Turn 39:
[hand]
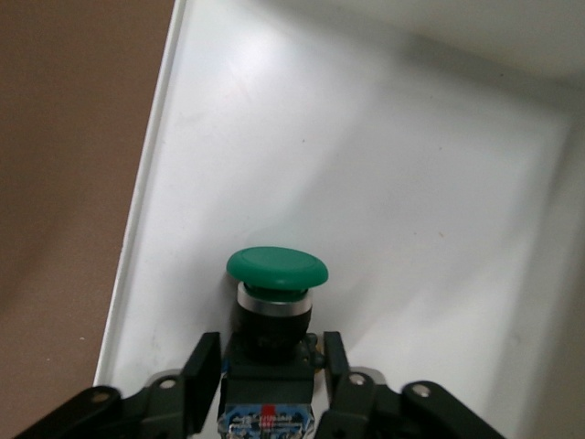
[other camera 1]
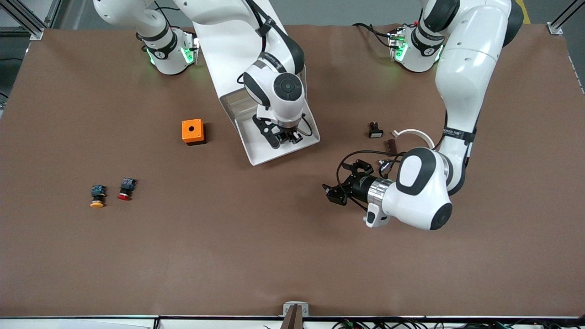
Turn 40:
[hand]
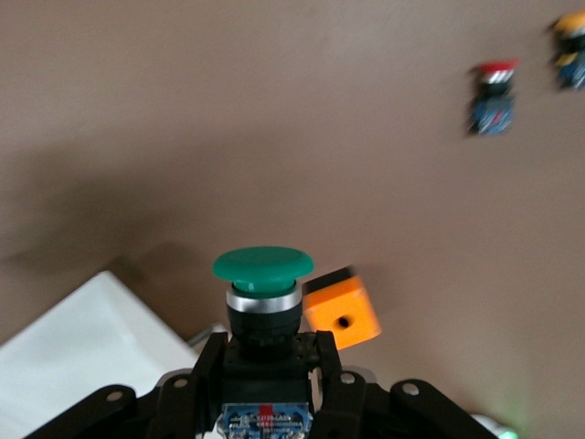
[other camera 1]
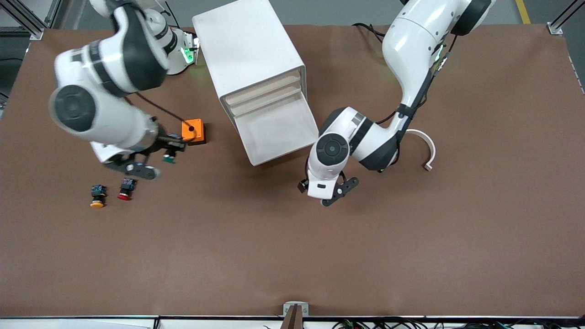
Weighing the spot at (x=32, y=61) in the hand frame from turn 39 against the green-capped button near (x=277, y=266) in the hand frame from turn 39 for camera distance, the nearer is the green-capped button near (x=277, y=266) in the hand frame from turn 39.
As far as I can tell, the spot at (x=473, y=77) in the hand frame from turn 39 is 0.162m from the camera.
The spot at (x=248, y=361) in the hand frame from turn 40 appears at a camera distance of 0.129m.
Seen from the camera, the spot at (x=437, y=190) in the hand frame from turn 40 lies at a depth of 0.458m.
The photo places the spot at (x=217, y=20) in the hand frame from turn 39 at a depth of 0.149m.
